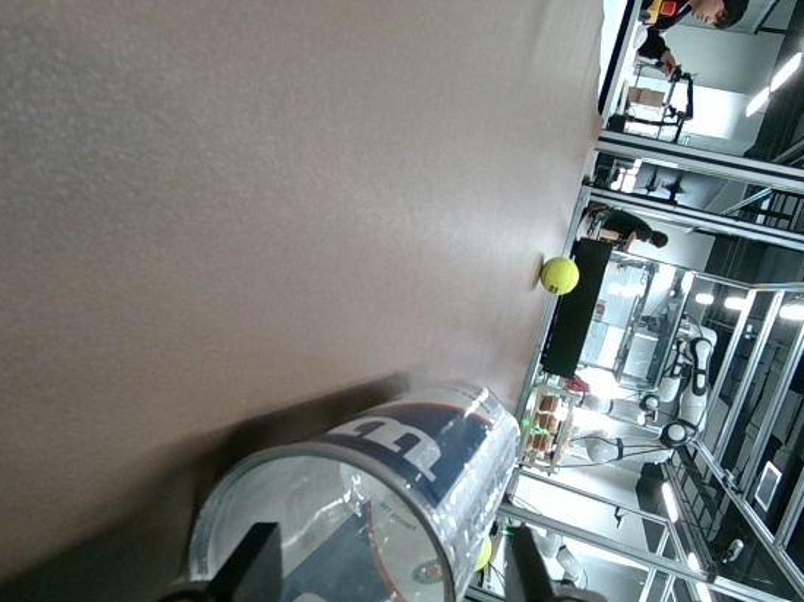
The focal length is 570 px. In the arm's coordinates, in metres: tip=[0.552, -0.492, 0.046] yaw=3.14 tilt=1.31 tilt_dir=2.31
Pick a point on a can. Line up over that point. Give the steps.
Can: at (383, 503)
Spot straight below the gripper: (392, 571)
Offset right in the picture ≈ 0.036 m
Offset up in the picture ≈ -0.046 m (measured parallel to the ground, though from here the point appears above the landing spot)
Picture right, in the arm's axes = (cos(yaw), sin(yaw)) = (cos(3.14), sin(3.14)) = (-1.000, 0.002)
Picture up, in the arm's axes = (-sin(yaw), cos(yaw)) = (-0.002, -1.000)
Move = offset right × picture right + offset up × picture up = 0.036 × (-1.000, 0.002) + (-0.046) × (-0.002, -1.000) = (-0.036, 0.046) m
Target = tip + move = (0.552, -0.492) + (-0.036, 0.046) = (0.516, -0.446) m
Length of the move = √((-0.036)² + 0.046²) = 0.058 m
Lined up before the move (within 0.02 m)? 0.058 ≥ 0.02, so no
